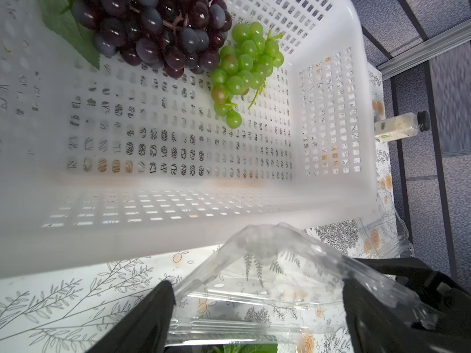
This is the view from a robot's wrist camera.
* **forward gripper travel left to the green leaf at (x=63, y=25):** 0.11 m
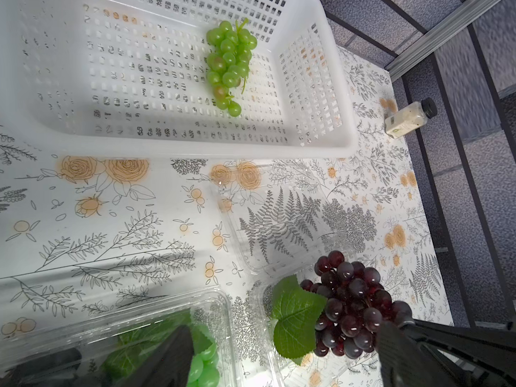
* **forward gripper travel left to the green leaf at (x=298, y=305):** 0.12 m
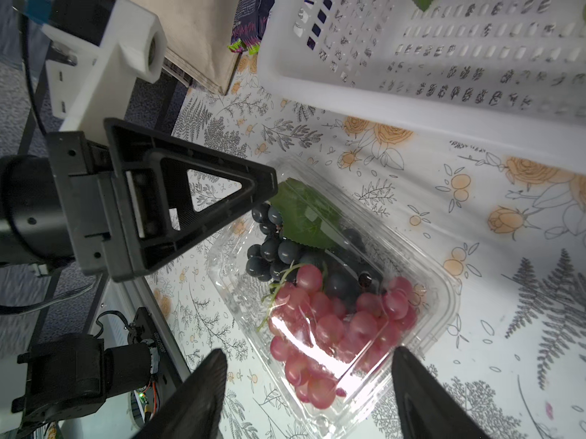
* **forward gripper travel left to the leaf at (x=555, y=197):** 0.08 m
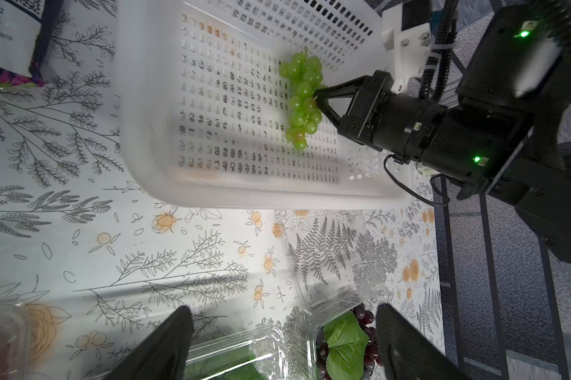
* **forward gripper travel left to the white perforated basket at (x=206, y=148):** 0.18 m
